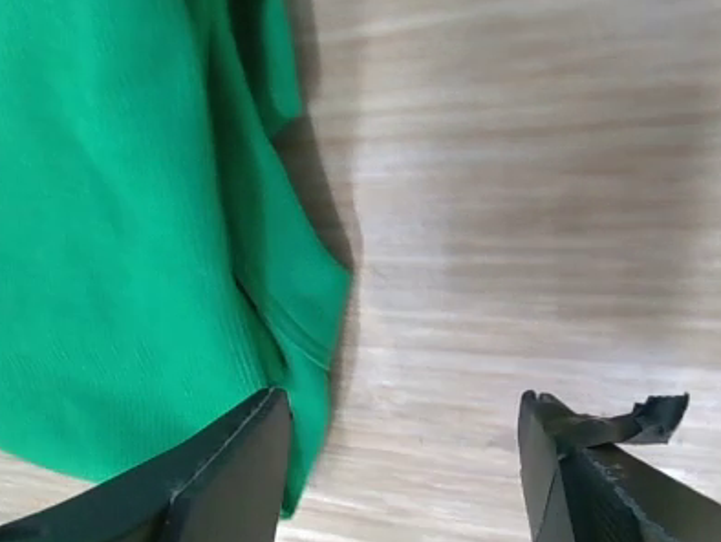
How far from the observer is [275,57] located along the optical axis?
0.167m

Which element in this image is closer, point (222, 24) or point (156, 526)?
point (156, 526)

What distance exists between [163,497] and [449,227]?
10.2 cm

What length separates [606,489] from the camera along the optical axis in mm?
86

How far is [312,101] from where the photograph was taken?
0.175 metres

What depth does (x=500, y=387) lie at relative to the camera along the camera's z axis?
179 millimetres

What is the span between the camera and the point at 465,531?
200mm

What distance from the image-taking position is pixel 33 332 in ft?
0.695

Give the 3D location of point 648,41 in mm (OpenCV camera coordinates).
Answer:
(56, -44, 138)

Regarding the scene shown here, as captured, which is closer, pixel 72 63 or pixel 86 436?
pixel 72 63

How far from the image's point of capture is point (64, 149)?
17.9 cm

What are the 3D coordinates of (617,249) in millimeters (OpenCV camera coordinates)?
(56, -5, 154)

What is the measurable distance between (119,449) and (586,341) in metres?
0.139

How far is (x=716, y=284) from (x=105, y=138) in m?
0.138

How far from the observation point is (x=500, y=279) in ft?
0.553

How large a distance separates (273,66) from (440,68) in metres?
0.038

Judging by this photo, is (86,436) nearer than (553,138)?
No
